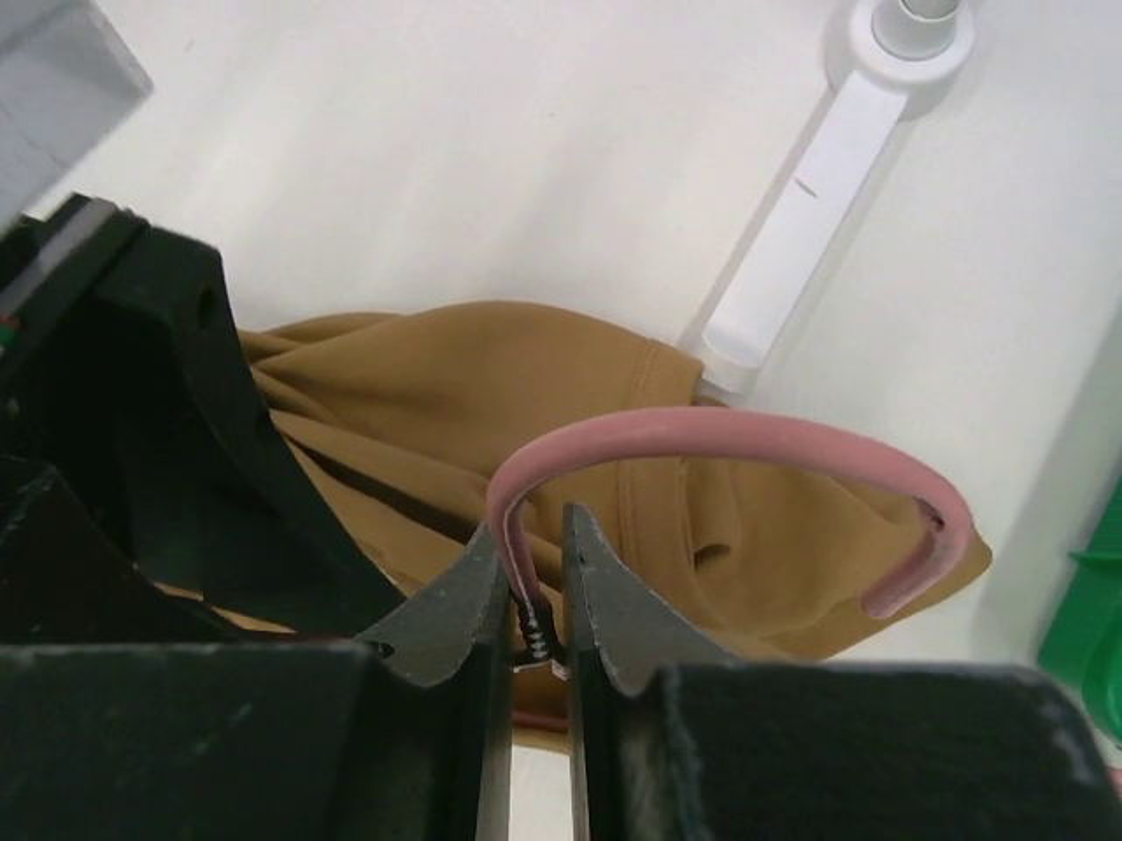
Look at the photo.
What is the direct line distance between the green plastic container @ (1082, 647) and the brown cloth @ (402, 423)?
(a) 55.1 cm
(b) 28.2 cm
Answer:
(b)
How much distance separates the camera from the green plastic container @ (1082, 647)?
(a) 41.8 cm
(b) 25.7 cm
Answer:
(b)
